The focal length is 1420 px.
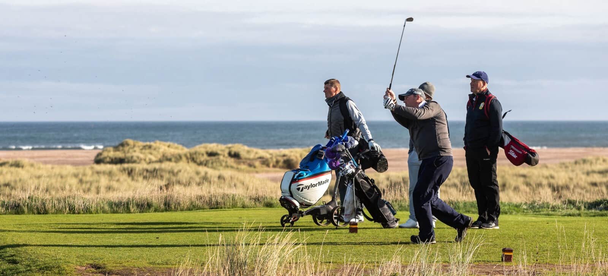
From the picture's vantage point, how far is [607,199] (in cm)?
3431

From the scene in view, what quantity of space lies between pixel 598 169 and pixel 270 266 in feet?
209

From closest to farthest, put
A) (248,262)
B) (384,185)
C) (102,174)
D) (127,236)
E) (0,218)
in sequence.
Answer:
(248,262), (127,236), (0,218), (384,185), (102,174)

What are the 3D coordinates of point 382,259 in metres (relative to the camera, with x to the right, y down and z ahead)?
(0.81, 1.25, 14.58)

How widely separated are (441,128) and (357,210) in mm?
4662

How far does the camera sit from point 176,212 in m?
27.0

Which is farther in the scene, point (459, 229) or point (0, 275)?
point (459, 229)

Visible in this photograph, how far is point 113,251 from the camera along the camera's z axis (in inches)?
626

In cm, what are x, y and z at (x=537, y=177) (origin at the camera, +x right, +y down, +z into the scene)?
(1021, 174, 6209)

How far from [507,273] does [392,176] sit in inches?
1997

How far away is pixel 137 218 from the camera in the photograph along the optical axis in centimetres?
2419

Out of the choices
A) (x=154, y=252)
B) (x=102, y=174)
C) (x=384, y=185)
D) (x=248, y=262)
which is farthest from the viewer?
(x=102, y=174)

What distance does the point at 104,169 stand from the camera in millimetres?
65937

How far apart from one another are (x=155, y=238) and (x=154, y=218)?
588 cm

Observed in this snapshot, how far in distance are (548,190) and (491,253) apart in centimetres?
2551

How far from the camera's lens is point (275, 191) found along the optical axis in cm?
3566

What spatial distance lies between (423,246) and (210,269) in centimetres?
199

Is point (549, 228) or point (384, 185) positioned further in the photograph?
point (384, 185)

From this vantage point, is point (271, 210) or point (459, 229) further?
point (271, 210)

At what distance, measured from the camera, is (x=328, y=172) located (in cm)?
1937

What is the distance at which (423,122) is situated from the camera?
16469 millimetres

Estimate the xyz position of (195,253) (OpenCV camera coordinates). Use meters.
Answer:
(-1.20, 1.27, 15.67)

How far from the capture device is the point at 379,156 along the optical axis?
62.7 feet
